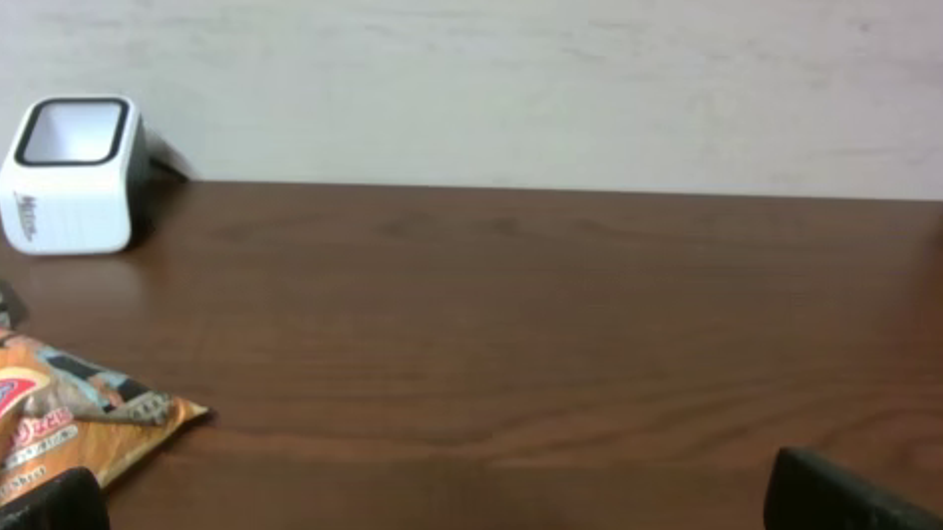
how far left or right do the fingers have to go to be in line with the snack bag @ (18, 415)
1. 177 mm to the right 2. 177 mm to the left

2. 177 mm to the left

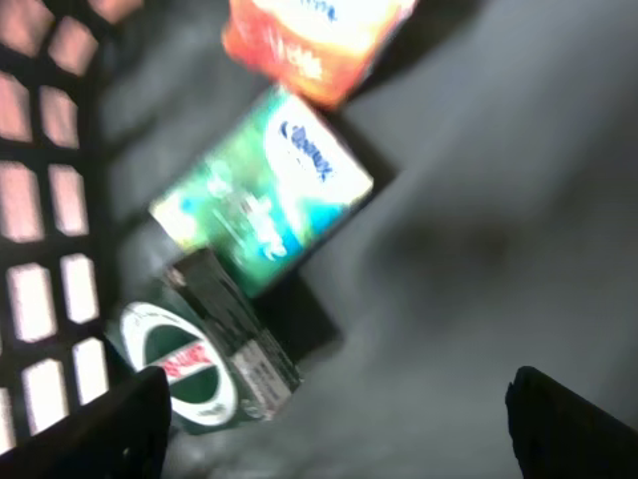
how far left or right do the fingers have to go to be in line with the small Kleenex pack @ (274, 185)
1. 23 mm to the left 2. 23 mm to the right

1. 23 mm to the left

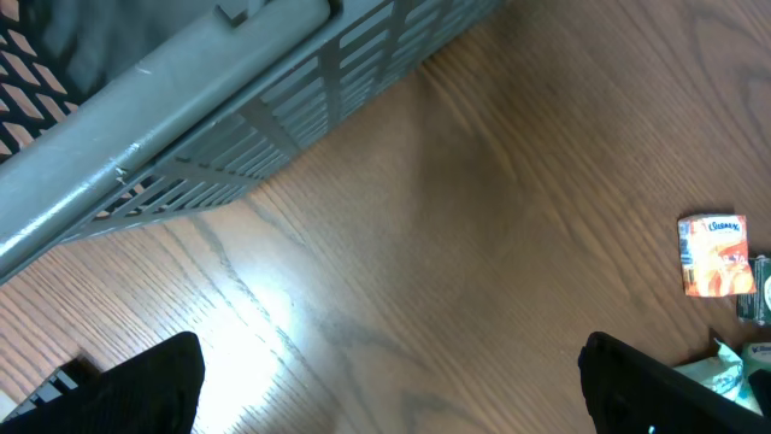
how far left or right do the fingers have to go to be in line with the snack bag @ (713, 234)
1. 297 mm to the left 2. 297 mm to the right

2. 297 mm to the right

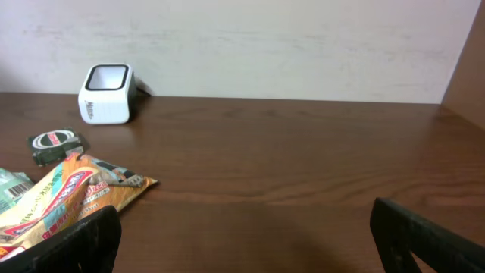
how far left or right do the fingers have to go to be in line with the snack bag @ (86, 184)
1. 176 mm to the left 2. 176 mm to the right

1. 176 mm to the left

